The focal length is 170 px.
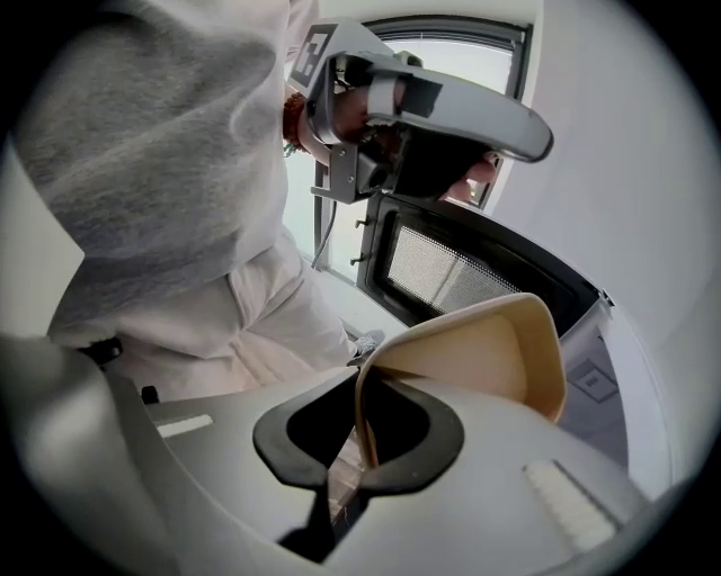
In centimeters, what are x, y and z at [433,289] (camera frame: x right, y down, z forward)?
(12.2, 0.7, 28.0)

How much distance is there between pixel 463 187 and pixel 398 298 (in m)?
0.252

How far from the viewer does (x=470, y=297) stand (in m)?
0.236

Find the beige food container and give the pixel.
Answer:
(478, 348)

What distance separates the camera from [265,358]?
36.66 inches

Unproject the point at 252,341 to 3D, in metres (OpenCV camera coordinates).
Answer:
(-0.712, 0.364, 0.973)

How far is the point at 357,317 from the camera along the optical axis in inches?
46.33

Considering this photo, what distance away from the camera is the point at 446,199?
189mm

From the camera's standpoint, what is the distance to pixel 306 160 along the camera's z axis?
0.958 meters

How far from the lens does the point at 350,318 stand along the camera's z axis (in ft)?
3.872

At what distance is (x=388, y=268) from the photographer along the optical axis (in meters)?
0.330

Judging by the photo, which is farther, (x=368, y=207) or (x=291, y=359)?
(x=291, y=359)

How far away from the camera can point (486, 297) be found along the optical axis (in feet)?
0.710

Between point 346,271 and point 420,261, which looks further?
point 346,271

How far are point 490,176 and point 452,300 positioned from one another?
8.36 inches

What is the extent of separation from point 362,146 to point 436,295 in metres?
0.246

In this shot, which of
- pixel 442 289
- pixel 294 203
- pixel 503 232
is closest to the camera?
pixel 503 232

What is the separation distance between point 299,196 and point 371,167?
1.296 m
